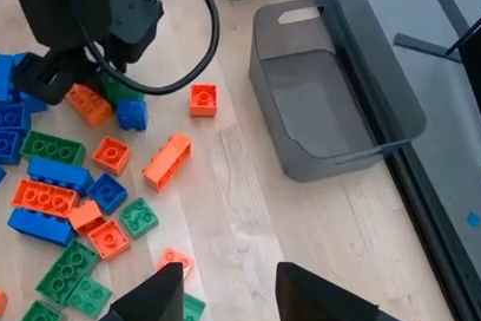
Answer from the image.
- If the grey bin located at (340,105) were pushed directly away from the centre of the photo, which way would it move in the image, left or right?
= right
- Imagine arms parked at each side of the frame. Which arm, left or right, would need to stretch less to reach the grey bin located at (340,105)?
= right
